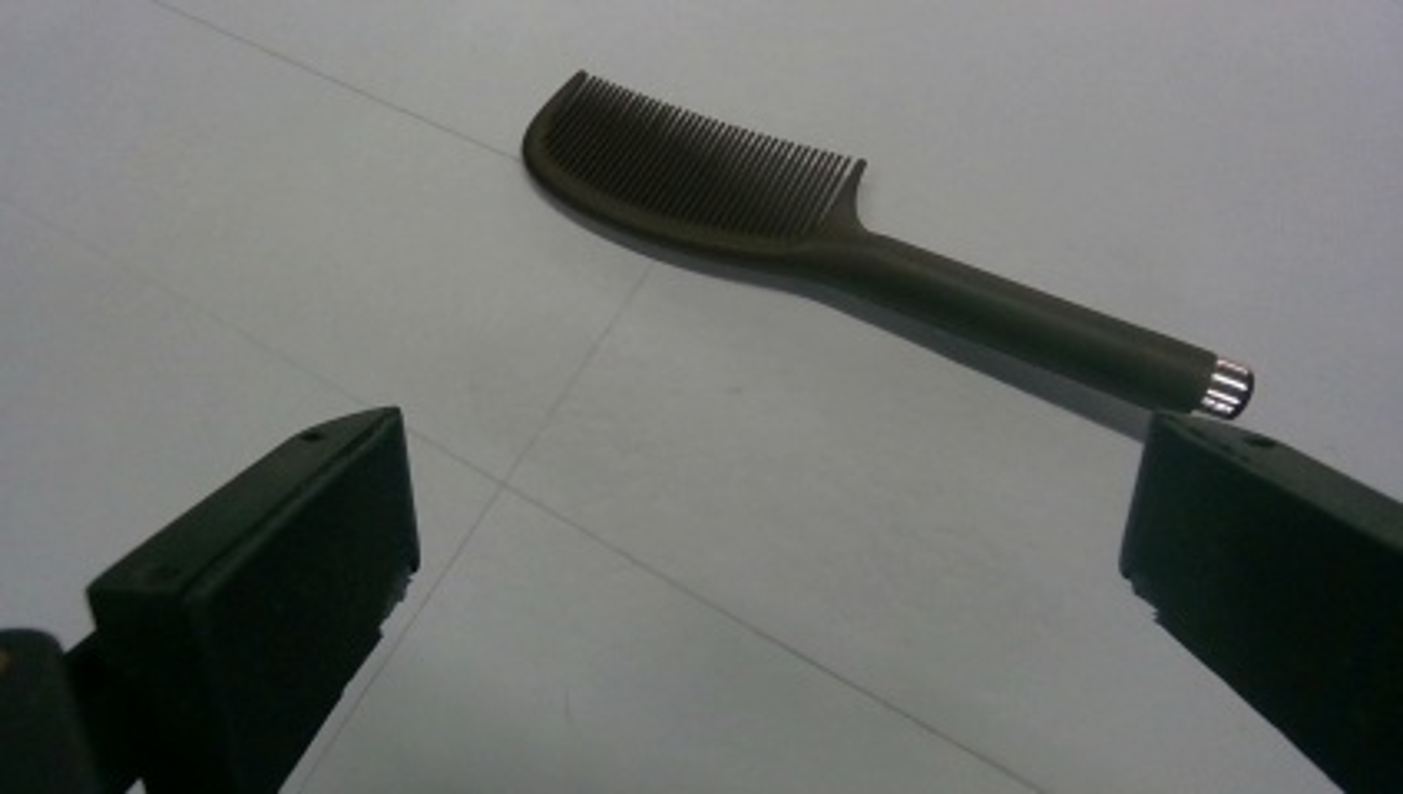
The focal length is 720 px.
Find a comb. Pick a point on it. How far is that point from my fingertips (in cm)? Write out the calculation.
Where the fingertips would meet: at (757, 438), depth: about 11.2 cm
Comb: at (732, 193), depth: about 21.9 cm
Forward = object depth - fingertip depth = 21.9 - 11.2 = 10.7 cm
Right of the fingertips: about 0.1 cm
Down from the fingertips: about -6.8 cm
Distance = sqrt(forward^2 + right^2 + down^2) = sqrt(10.7^2 + 0.1^2 + (-6.8)^2) = 12.7 cm
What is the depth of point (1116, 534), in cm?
18.0
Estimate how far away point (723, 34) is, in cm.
25.2
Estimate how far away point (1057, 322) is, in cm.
18.5
